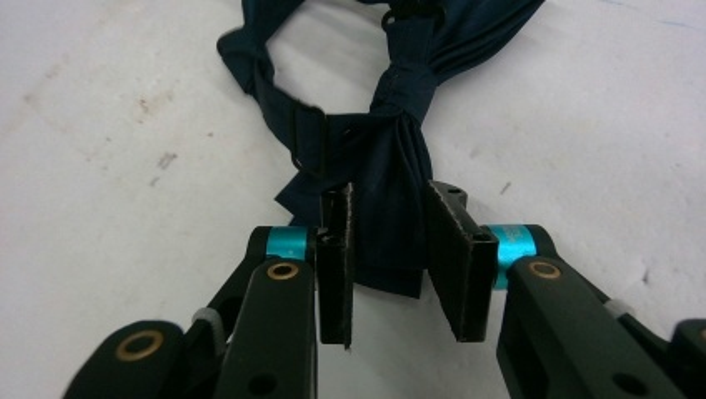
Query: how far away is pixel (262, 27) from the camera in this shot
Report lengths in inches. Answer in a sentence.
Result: Pixel (262, 27) lies at roughly 5.9 in from the camera.
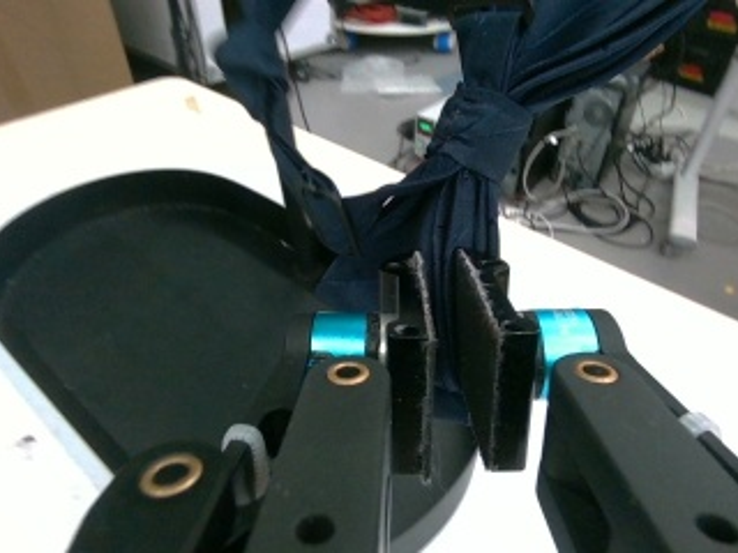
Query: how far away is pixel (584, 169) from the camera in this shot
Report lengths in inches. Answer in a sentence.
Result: Pixel (584, 169) lies at roughly 62.3 in from the camera.
